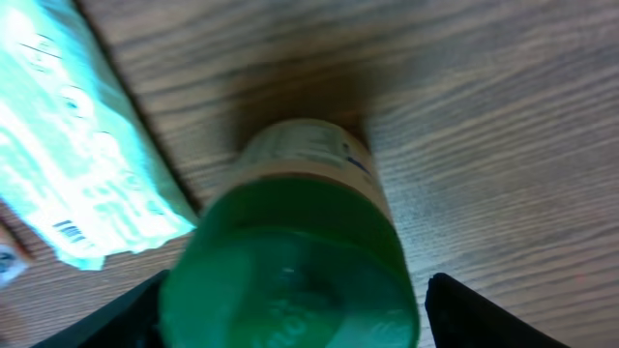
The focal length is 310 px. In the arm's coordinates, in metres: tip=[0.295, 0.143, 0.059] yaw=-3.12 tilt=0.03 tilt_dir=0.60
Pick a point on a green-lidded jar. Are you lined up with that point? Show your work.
Green-lidded jar: at (288, 276)
Going straight down, the gripper lands at: (310, 185)
Error right in the picture ~ -0.003 m
Error up in the picture ~ 0.023 m, ignoring height (the point only appears below the landing spot because of the viewpoint)
Picture right, in the arm's axes = (cos(yaw), sin(yaw)) = (cos(-3.12), sin(-3.12)) = (-1.000, -0.022)
Picture up, in the arm's axes = (-sin(yaw), cos(yaw)) = (0.022, -1.000)
Move = error right * picture right + error up * picture up = -0.003 * (-1.000, -0.022) + 0.023 * (0.022, -1.000) = (0.004, -0.023) m
New position = tip + move = (0.295, 0.143) + (0.004, -0.023) = (0.299, 0.120) m
Distance to move = sqrt(0.004**2 + (-0.023)**2) = 0.023 m
Lined up (within 0.02 m)? 0.023 >= 0.02, so no
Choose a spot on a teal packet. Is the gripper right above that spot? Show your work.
Teal packet: at (89, 188)
Going straight down, the gripper lands at: (310, 185)
Error right in the picture ~ -0.097 m
Error up in the picture ~ 0.007 m
Picture right, in the arm's axes = (cos(yaw), sin(yaw)) = (cos(-3.12), sin(-3.12)) = (-1.000, -0.022)
Picture up, in the arm's axes = (-sin(yaw), cos(yaw)) = (0.022, -1.000)
Move = error right * picture right + error up * picture up = -0.097 * (-1.000, -0.022) + 0.007 * (0.022, -1.000) = (0.097, -0.005) m
New position = tip + move = (0.295, 0.143) + (0.097, -0.005) = (0.392, 0.138) m
Distance to move = sqrt(0.097**2 + (-0.005)**2) = 0.097 m
Lined up (within 0.02 m)? 0.097 >= 0.02, so no
